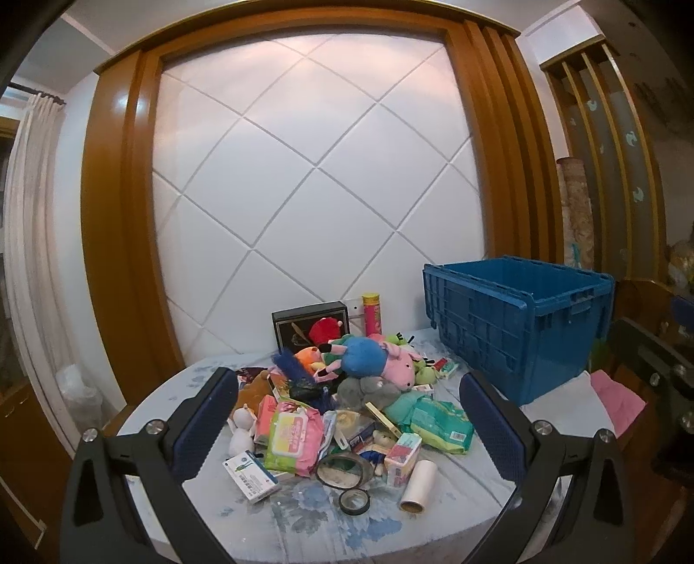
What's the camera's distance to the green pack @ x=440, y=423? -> 18.9 inches
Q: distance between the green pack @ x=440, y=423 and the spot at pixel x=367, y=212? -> 32.7 inches
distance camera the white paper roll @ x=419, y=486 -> 14.0 inches
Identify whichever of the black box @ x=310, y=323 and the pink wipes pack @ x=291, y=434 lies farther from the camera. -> the black box
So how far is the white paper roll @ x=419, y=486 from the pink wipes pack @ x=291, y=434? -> 10.4 inches
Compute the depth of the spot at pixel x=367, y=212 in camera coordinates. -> 41.2 inches
